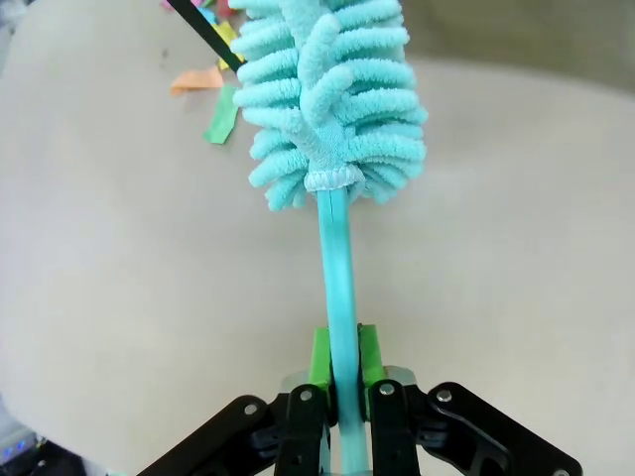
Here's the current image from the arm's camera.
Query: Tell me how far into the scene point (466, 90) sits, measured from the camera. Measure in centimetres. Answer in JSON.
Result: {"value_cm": 24.0}
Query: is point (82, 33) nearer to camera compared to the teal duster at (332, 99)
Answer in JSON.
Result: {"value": false}
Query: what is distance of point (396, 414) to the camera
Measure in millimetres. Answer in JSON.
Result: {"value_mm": 90}
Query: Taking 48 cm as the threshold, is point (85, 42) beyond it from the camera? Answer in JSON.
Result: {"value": false}
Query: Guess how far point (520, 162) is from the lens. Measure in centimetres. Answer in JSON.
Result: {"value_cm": 23.6}
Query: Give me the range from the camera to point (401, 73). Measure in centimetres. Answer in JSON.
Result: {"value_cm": 10.5}
